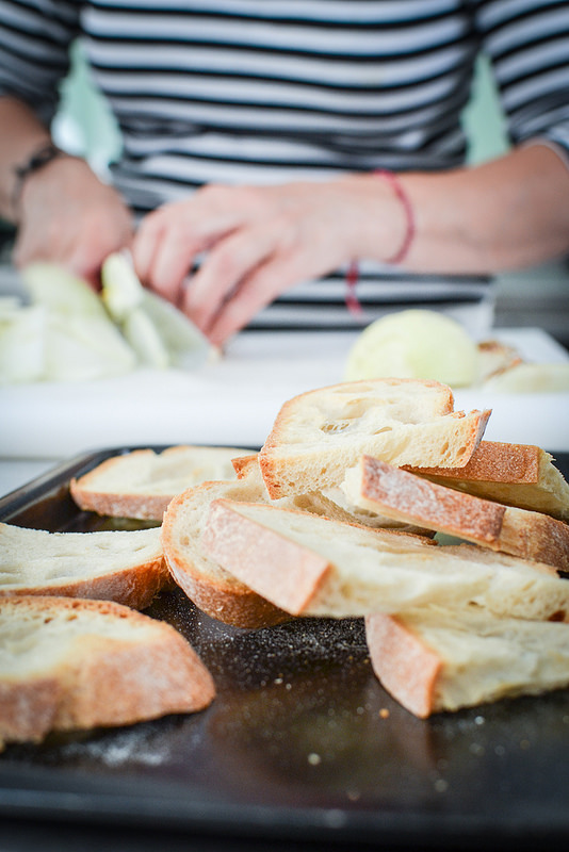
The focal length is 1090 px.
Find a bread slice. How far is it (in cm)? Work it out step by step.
Pixel: (366, 429)
Edges: (261, 451), (489, 412)
Size in the image = sqrt((489 - 261)^2 + (451 - 412)^2) = 231 px
Real size: about 8.5 cm
Depth = focal length * real size / size in the image = 1090 * 8.5 / 231 = 40.1 cm
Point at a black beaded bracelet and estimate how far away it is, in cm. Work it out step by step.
Pixel: (33, 167)
Edges: (12, 208), (52, 143)
Size in the image = sqrt((52 - 12)^2 + (208 - 143)^2) = 76 px
Real size: about 4.9 cm
Depth = focal length * real size / size in the image = 1090 * 4.9 / 76 = 70.3 cm
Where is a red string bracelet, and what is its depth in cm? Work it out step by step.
Pixel: (397, 254)
Edges: (353, 313), (404, 190)
Size in the image = sqrt((404 - 353)^2 + (313 - 190)^2) = 133 px
Real size: about 8.2 cm
Depth = focal length * real size / size in the image = 1090 * 8.2 / 133 = 67.2 cm
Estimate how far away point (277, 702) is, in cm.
35.6
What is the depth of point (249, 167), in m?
0.69
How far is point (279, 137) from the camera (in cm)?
69.3
